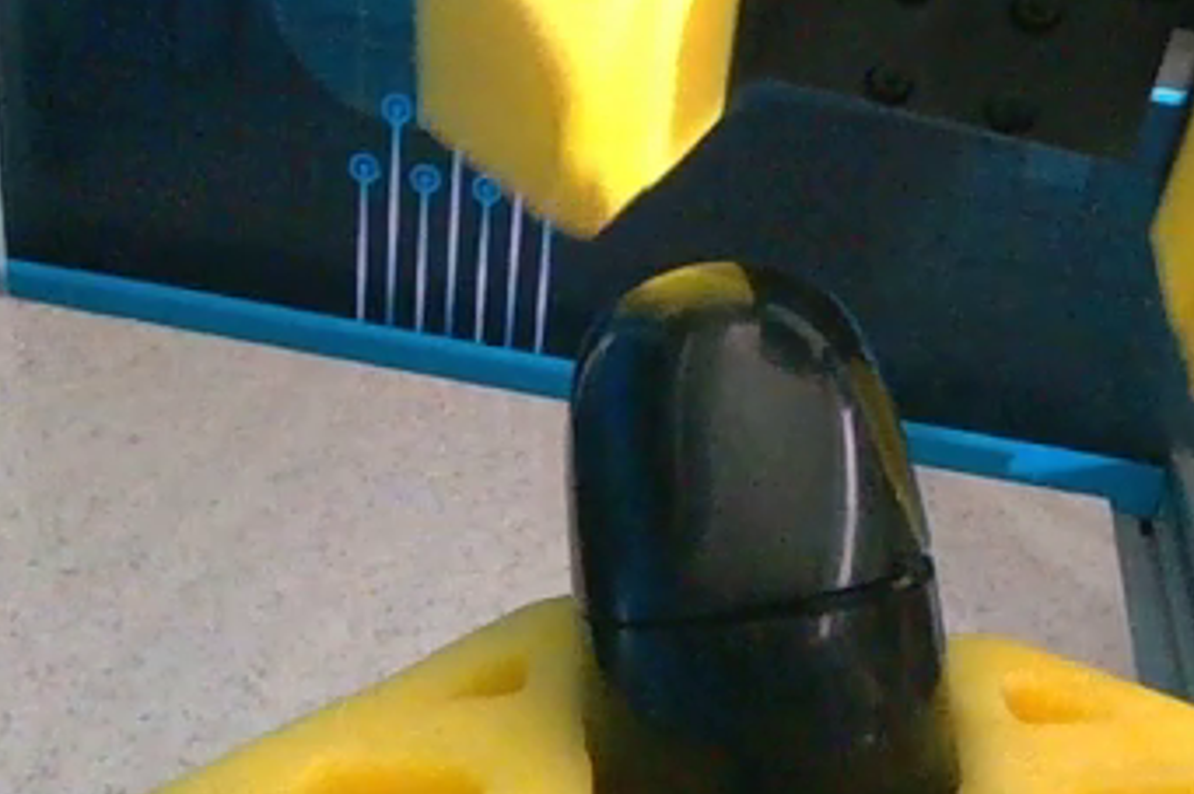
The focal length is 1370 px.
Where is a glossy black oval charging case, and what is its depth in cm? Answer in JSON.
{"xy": [740, 557], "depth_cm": 6.6}
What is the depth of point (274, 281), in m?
0.815
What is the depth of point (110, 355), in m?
0.725
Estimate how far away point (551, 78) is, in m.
0.100
